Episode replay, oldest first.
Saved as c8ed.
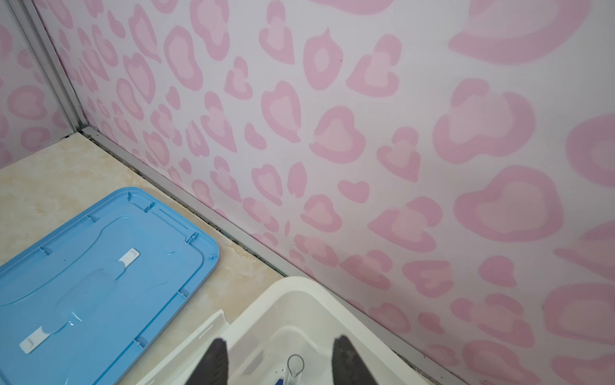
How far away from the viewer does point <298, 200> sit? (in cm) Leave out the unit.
37.1
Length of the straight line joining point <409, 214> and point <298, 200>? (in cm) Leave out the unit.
14.3
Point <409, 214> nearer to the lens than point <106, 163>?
Yes.
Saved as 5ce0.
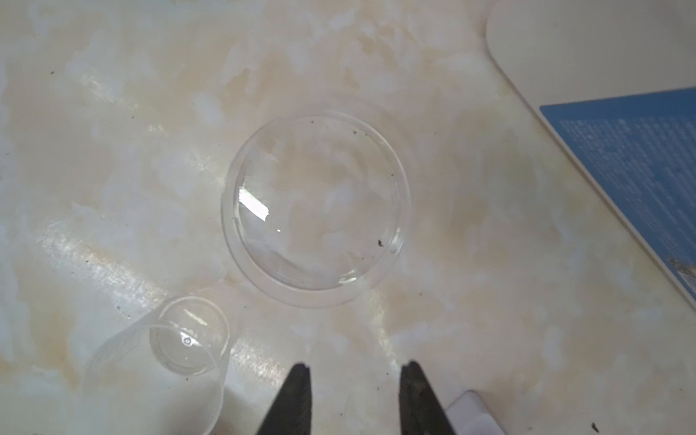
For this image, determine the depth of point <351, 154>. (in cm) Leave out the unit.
18.6
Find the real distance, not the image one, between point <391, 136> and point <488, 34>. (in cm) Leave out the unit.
6.8
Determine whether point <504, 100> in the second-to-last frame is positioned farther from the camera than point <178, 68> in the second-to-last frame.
No.
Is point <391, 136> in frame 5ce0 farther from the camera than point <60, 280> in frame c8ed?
No.
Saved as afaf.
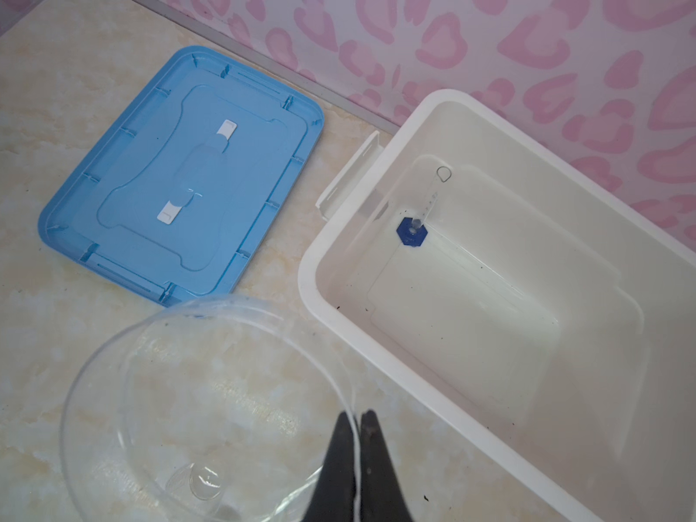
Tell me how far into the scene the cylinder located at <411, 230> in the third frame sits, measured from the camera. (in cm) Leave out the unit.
41.0
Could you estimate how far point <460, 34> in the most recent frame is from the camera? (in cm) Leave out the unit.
33.7
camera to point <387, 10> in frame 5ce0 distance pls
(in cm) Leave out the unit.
17.4
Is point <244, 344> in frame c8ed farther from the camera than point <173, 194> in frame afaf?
No.
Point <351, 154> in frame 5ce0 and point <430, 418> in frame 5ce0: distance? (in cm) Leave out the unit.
12.9
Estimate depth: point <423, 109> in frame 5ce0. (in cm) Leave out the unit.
18.5
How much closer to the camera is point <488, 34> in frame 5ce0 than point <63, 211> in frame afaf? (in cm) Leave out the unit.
20.0
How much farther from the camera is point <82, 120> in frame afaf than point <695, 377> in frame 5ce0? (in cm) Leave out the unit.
18.5
